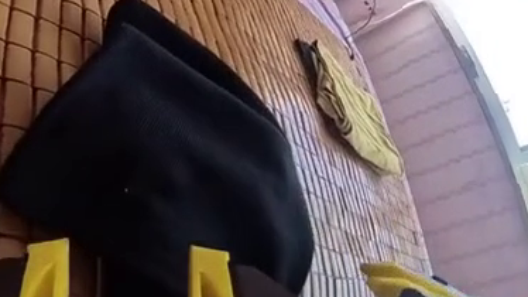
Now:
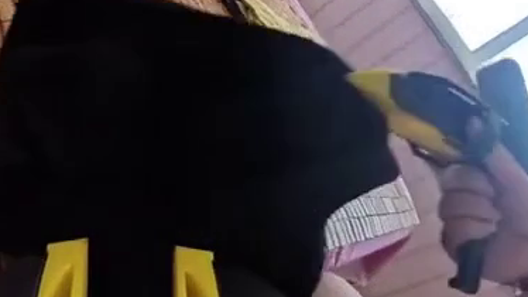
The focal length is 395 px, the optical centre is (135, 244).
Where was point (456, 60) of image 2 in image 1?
[504, 153]
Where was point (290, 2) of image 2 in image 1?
[358, 64]
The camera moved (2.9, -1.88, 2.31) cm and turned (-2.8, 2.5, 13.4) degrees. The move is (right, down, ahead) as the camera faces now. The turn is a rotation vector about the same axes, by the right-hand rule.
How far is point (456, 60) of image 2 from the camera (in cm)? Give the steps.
Same point in image 1: (504, 153)
Lens distortion: too large to triangulate
Estimated depth ≈ 130.3 cm
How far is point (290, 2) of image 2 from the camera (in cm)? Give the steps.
Same point in image 1: (358, 64)
Lens distortion: too large to triangulate
Estimated depth ≈ 118.7 cm
